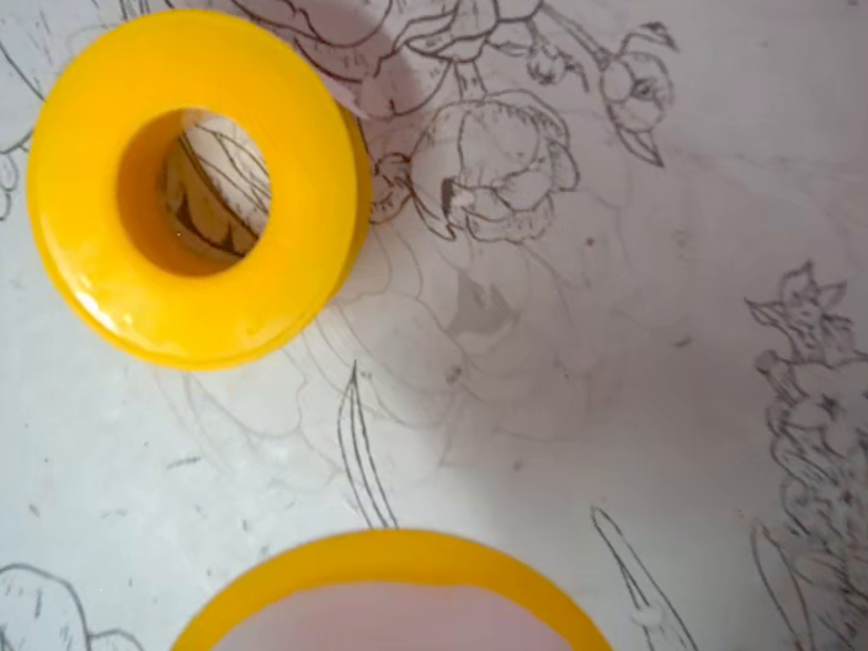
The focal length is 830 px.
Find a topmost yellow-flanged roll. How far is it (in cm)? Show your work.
Location: (187, 308)
Edges: (70, 66), (317, 313)
Size in pixels = √((317 - 70)² + (313 - 66)²) = 349 px
Physical size ≈ 5.8 cm
Distance from the camera = focal length × physical size / size in pixels = 830 × 5.8 / 349 = 13.8 cm
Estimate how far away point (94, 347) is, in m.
0.173
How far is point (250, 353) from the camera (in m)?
0.147
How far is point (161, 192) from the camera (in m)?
0.166
